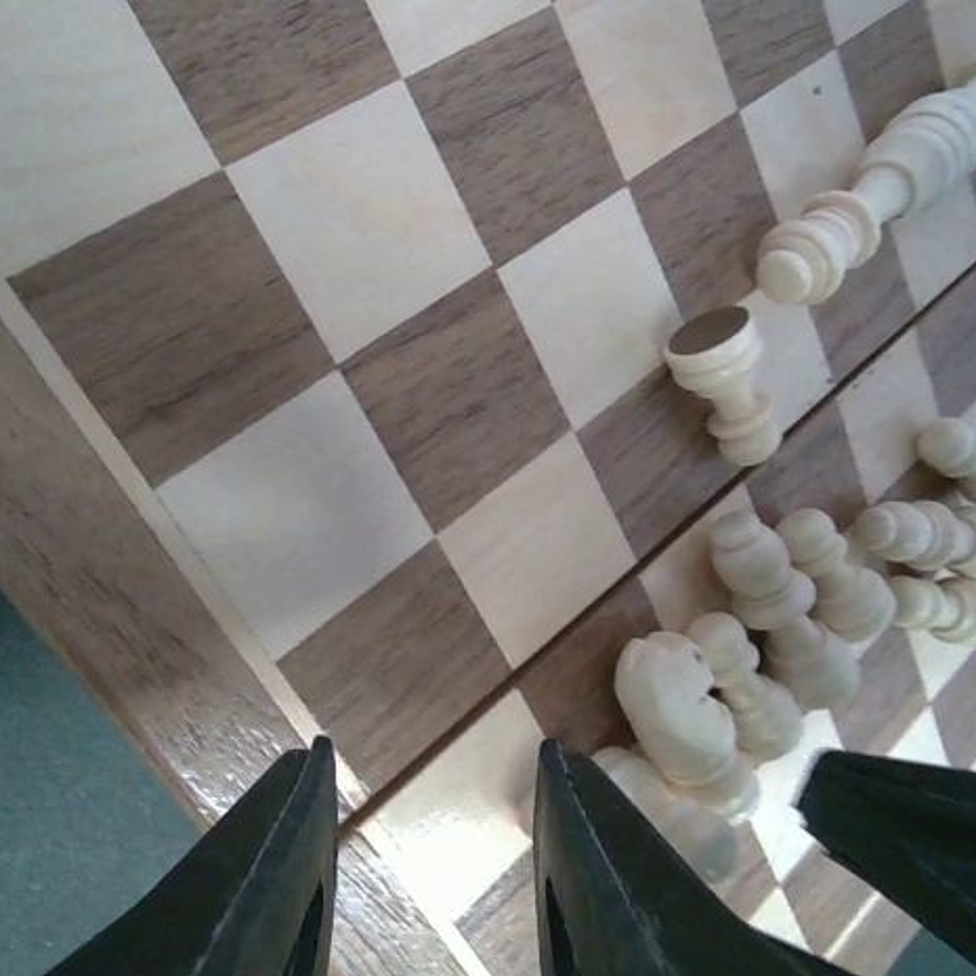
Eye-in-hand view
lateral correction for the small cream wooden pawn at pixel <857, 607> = 8.1 centimeters right.
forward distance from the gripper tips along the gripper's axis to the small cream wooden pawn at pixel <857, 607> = 6.6 centimeters.
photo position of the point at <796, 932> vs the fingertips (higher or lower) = Lower.
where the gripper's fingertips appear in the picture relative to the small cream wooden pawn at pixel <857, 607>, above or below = Below.
